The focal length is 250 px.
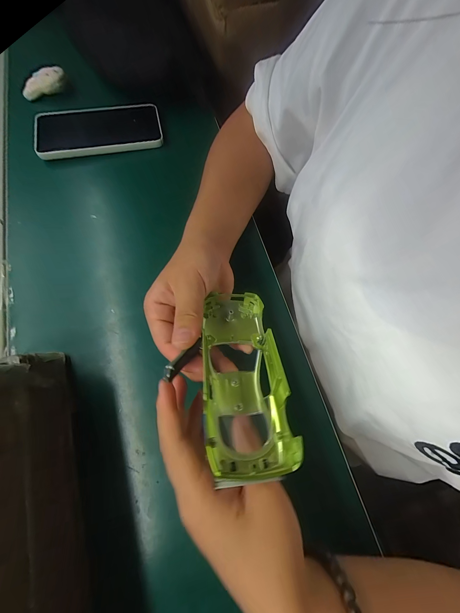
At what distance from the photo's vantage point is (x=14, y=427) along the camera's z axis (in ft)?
0.58

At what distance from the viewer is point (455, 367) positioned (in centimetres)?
13.4

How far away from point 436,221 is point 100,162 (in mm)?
401

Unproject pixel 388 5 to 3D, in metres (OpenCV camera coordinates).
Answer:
(0.102, -0.193, 0.157)

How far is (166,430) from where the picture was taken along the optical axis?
15.5 cm

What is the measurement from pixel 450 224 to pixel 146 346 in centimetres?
26.1

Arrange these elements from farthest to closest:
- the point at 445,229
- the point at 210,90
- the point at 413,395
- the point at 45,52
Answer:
the point at 210,90
the point at 45,52
the point at 413,395
the point at 445,229

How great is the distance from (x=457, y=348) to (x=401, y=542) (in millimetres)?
522

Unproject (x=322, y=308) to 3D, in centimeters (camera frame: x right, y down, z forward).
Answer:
(8.2, 0.2, 21.6)

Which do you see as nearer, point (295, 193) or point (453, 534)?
point (295, 193)

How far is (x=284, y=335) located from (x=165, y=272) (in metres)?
0.30

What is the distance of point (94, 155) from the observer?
340 mm

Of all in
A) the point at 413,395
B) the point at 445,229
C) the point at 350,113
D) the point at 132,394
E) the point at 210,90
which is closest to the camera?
the point at 445,229

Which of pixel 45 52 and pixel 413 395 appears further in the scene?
pixel 45 52

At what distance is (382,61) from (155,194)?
0.36 meters

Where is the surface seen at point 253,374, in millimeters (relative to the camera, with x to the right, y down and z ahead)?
(19, 53, 193)

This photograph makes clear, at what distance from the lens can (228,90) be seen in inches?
24.43

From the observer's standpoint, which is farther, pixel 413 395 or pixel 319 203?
pixel 319 203

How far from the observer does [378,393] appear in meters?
0.18

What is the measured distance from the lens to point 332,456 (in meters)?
0.27

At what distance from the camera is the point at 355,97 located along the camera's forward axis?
18.3cm

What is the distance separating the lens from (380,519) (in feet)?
1.53

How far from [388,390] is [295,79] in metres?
0.27
